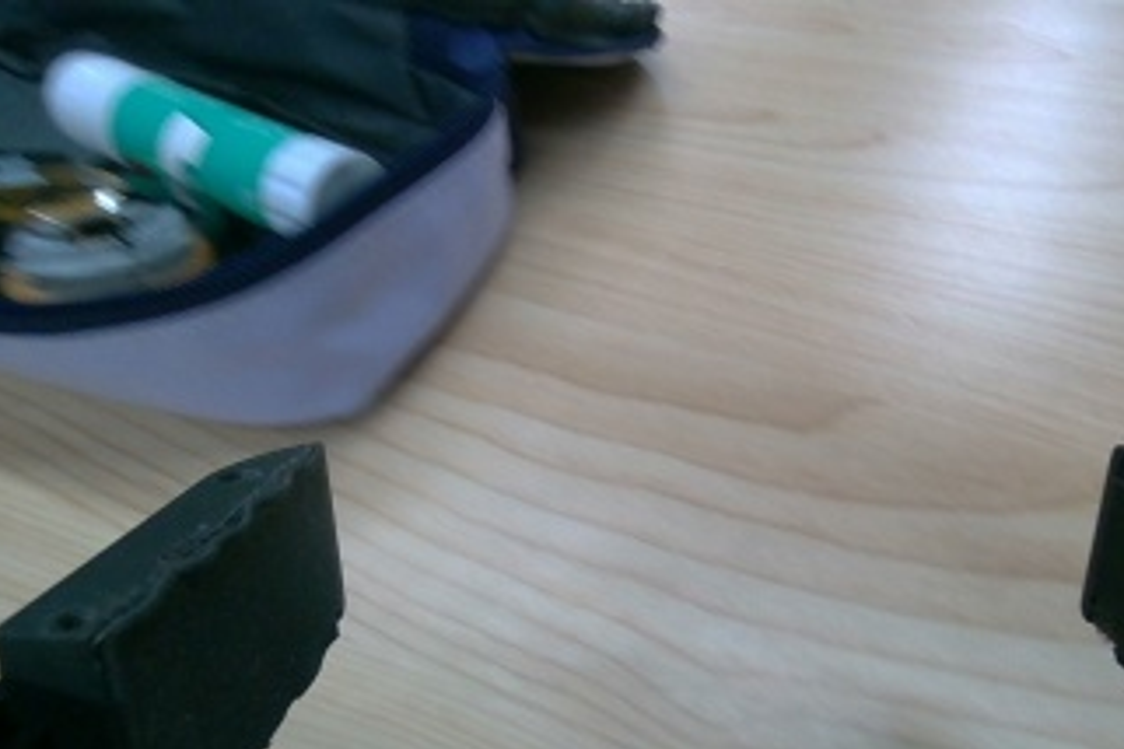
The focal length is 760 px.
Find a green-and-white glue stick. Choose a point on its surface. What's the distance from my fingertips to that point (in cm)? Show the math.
Where the fingertips would meet: at (706, 464), depth ≈ 11.2 cm
Green-and-white glue stick: at (194, 141), depth ≈ 17.8 cm
Ahead = object depth − fingertip depth = 17.8 − 11.2 = 6.6 cm
Right of the fingertips ≈ -11.5 cm
Down from the fingertips ≈ -7.2 cm
Straight-line distance = √(ahead² + right² + down²) = √(6.6² + (-11.5)² + (-7.2)²) = 15.1 cm
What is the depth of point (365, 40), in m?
0.190
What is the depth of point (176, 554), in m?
0.062
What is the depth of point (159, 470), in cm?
15.9
